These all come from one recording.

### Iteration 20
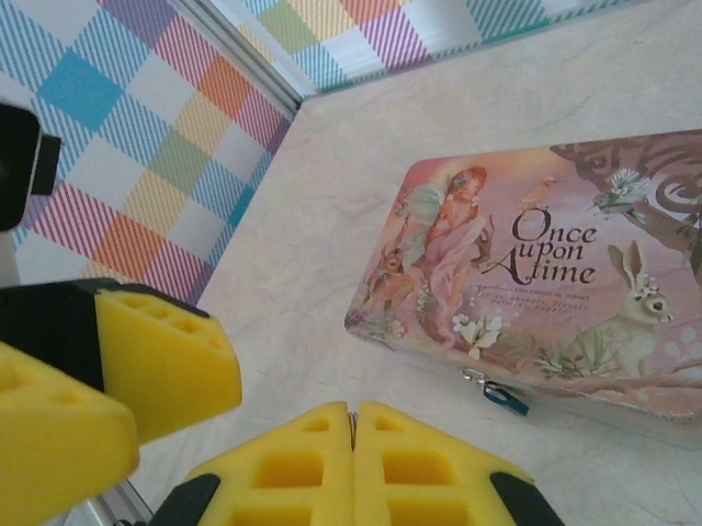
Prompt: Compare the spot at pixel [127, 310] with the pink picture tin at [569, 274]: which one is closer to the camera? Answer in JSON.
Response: {"result": "spot at pixel [127, 310]"}

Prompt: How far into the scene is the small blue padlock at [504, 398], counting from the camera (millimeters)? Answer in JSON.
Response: {"result_mm": 308}

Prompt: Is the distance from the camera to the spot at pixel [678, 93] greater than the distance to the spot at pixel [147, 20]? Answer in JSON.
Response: {"result": false}


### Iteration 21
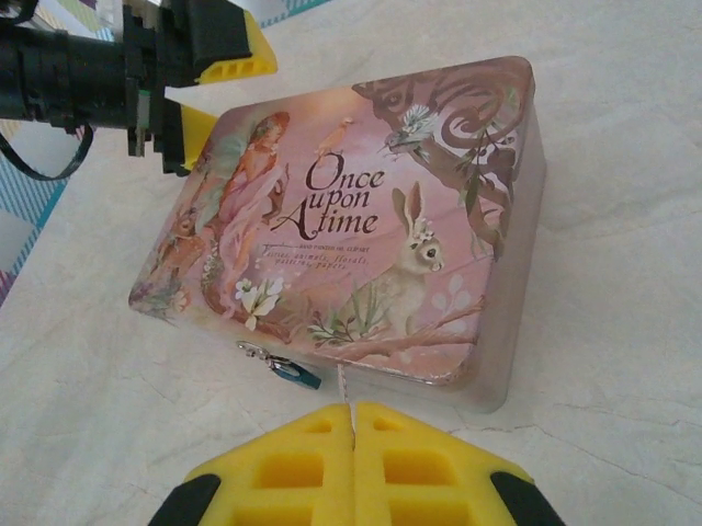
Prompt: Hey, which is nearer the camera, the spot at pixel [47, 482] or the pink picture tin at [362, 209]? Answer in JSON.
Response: {"result": "pink picture tin at [362, 209]"}

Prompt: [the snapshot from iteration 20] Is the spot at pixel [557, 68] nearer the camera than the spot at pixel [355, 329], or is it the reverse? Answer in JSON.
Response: {"result": "spot at pixel [355, 329]"}

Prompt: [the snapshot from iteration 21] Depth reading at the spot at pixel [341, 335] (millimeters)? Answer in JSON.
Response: {"result_mm": 205}

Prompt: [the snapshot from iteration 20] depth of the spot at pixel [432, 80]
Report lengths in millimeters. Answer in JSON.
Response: {"result_mm": 607}

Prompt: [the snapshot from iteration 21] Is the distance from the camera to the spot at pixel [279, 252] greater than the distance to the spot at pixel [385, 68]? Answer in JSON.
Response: {"result": false}

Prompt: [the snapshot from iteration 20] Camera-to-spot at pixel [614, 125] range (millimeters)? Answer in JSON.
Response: {"result_mm": 394}

